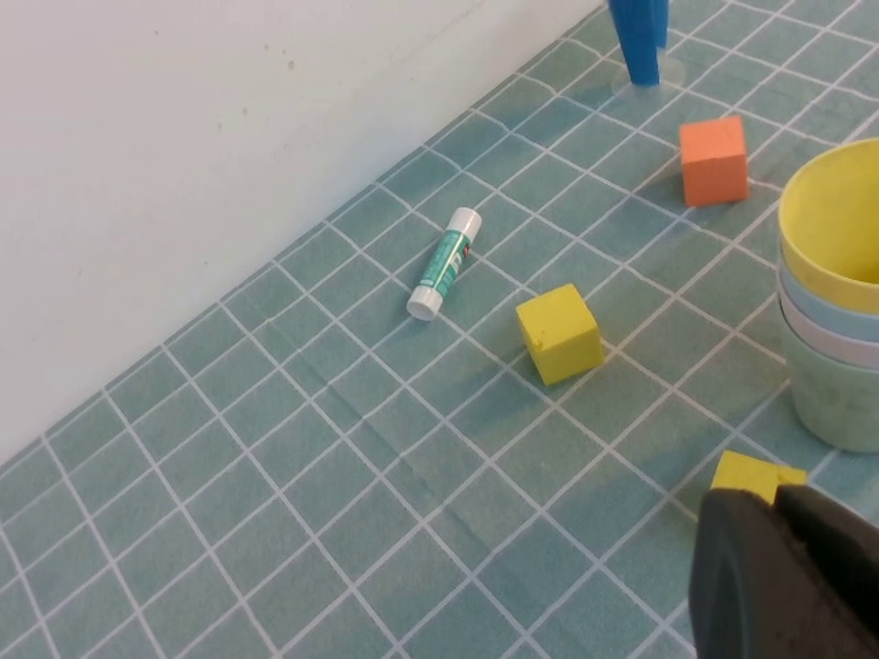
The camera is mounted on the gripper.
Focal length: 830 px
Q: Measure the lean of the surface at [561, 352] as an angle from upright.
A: 4 degrees
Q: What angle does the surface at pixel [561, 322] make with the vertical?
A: 87 degrees
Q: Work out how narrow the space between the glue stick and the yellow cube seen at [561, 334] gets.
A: 2.8 in
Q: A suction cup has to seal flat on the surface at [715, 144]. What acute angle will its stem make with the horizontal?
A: 87 degrees
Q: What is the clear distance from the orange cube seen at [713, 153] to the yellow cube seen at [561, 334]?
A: 4.3 in
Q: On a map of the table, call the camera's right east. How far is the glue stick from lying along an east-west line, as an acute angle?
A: 65 degrees
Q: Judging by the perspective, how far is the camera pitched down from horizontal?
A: 47 degrees
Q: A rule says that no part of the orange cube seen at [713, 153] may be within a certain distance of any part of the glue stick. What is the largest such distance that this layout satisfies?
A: 5.0 in
